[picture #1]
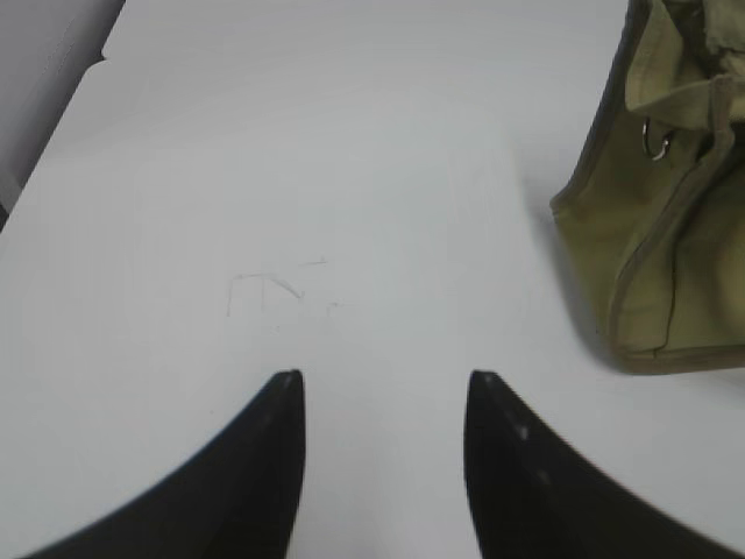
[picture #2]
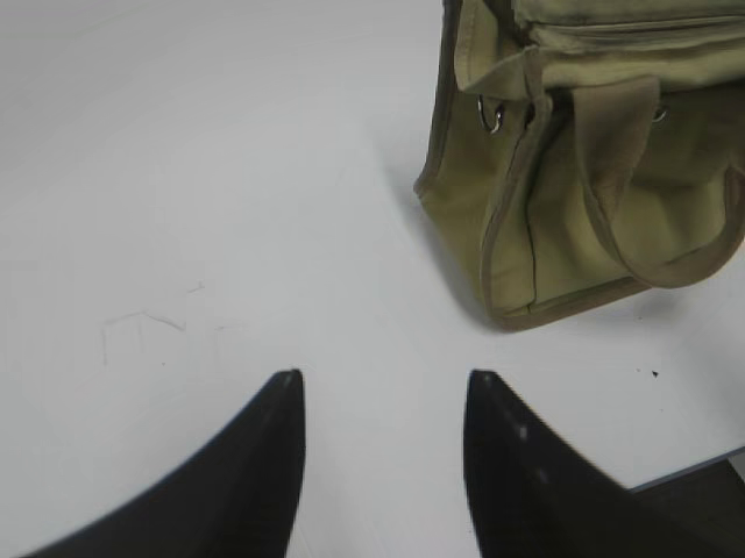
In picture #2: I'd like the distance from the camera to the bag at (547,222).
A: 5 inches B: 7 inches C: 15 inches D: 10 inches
C
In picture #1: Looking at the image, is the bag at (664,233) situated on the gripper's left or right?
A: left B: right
B
